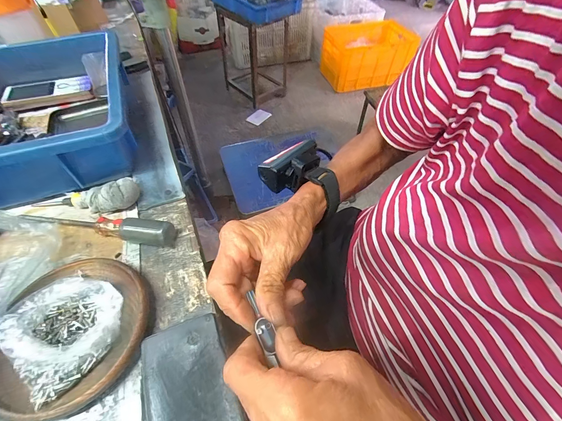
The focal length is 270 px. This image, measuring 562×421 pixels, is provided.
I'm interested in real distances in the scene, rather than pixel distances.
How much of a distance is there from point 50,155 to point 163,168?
0.353ft

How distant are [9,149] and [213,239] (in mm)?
470

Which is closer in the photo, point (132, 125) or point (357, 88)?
point (132, 125)

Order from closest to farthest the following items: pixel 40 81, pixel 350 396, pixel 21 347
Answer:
pixel 350 396 < pixel 21 347 < pixel 40 81

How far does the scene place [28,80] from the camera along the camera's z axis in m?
0.419

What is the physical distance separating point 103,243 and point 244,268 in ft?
0.566

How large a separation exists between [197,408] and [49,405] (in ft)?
0.324

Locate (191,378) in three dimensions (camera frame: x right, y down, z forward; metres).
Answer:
(-0.064, 0.120, 0.195)

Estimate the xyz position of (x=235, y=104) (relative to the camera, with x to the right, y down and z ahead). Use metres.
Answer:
(-0.266, -0.626, 1.572)

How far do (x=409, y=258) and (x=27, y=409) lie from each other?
298 mm

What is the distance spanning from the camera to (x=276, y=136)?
1.197 meters

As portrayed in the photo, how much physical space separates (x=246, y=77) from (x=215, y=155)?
73.6 cm

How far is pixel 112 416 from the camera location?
18.8 cm

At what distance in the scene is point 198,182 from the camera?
102.0 cm

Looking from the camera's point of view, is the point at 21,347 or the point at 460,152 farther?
the point at 460,152

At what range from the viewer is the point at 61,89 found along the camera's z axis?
0.406 m

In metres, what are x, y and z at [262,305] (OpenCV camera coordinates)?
(-0.013, 0.065, 0.187)

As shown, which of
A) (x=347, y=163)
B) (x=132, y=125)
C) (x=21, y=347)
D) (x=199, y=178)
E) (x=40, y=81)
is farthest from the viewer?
(x=199, y=178)

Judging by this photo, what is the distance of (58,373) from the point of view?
0.188 m

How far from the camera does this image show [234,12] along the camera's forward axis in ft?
4.073

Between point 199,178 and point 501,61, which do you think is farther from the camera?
point 199,178

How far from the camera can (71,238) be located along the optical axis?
0.275 m

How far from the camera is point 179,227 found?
0.291 metres
